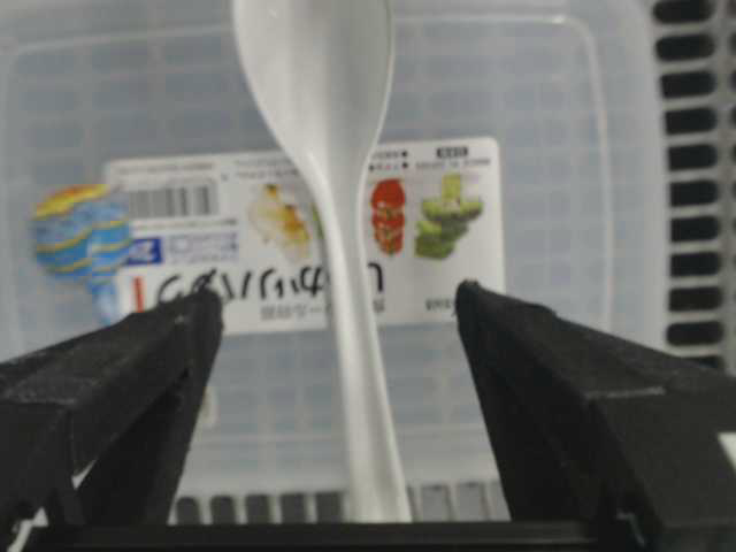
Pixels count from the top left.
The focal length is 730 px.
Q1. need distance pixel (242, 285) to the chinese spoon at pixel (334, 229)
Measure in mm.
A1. 33 mm

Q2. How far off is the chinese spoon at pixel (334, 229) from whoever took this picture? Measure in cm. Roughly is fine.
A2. 21 cm

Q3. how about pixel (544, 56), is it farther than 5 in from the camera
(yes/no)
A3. Yes

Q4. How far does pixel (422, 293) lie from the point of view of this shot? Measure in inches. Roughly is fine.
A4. 8 in

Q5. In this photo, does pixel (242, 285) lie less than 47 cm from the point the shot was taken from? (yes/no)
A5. Yes

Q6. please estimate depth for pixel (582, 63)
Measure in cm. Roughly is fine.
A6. 21 cm

